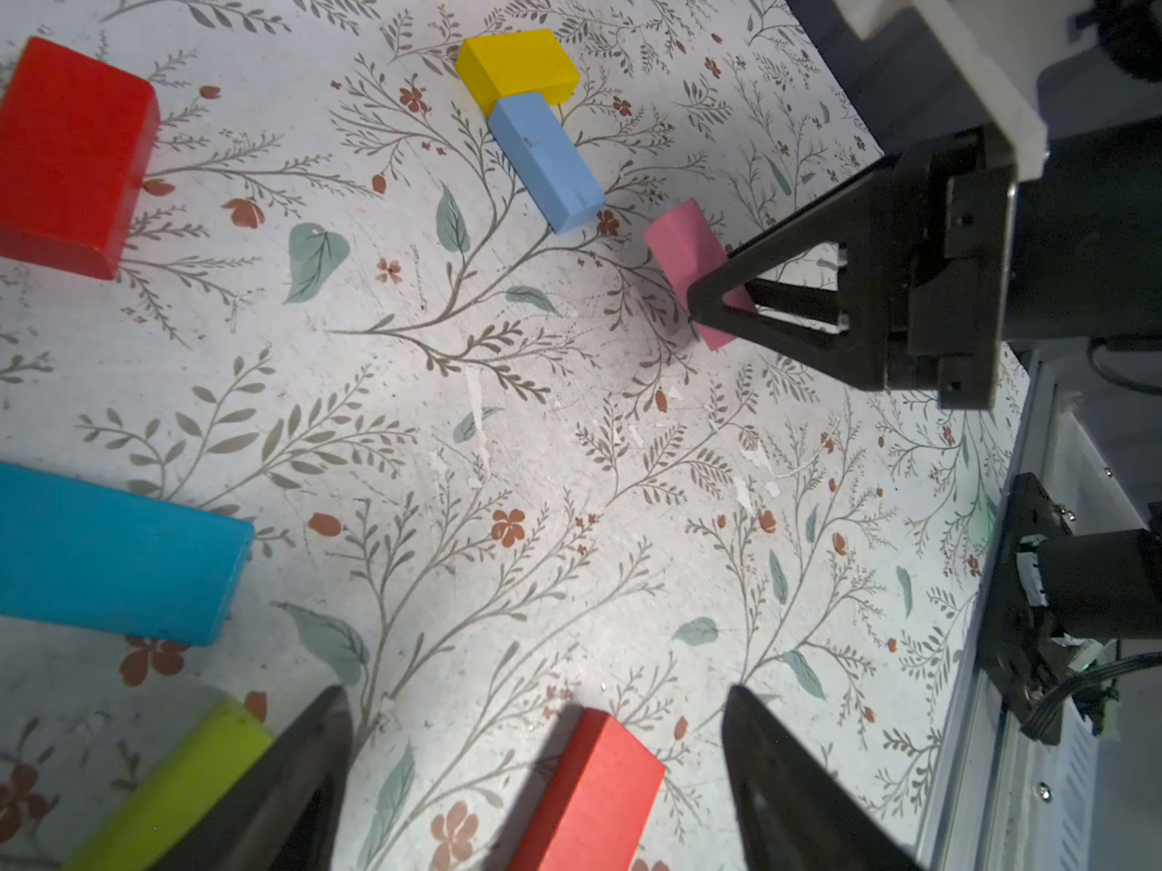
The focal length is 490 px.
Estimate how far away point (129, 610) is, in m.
0.113
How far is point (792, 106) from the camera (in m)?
0.416
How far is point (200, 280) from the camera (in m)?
0.155
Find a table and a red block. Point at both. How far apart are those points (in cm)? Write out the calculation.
Table: pixel (518, 453), depth ≈ 19.2 cm
Red block: pixel (593, 792), depth ≈ 15.1 cm
Offset across the image ≈ 10.0 cm
Depth offset = 19.2 - 15.1 = 4.1 cm
Straight-line distance = √(offset across the image² + depth offset²) = √(10.0² + 4.1²) = 10.8 cm
